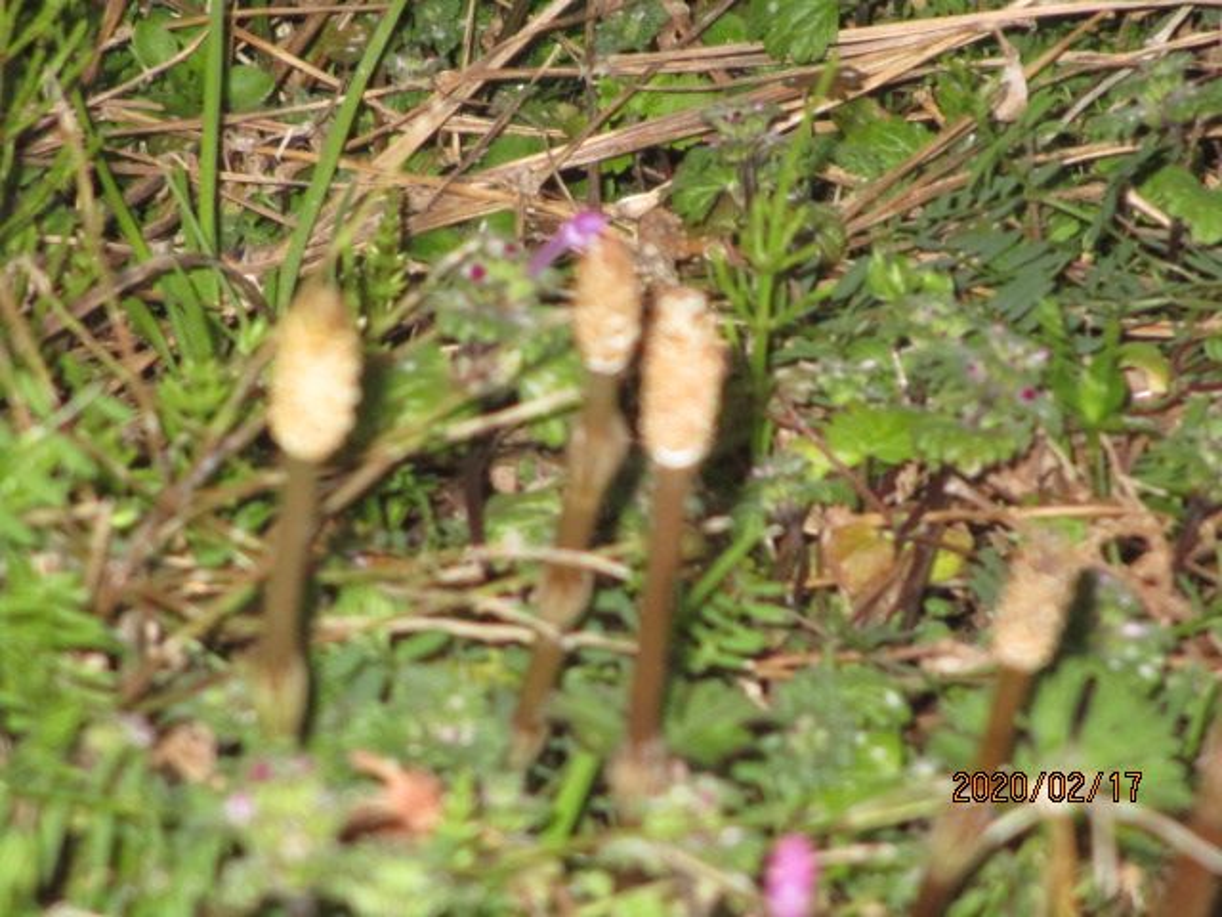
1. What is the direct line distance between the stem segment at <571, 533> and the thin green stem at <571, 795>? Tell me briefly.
It comes to 5.7 centimeters.
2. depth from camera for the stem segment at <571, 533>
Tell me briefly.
55.6 centimeters.
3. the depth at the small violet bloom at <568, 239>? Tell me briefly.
Its depth is about 66.9 centimeters.
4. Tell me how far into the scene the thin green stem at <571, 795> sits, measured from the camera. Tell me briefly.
About 56.3 centimeters.
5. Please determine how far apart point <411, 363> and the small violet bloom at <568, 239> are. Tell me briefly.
Roughly 5.6 centimeters in a straight line.
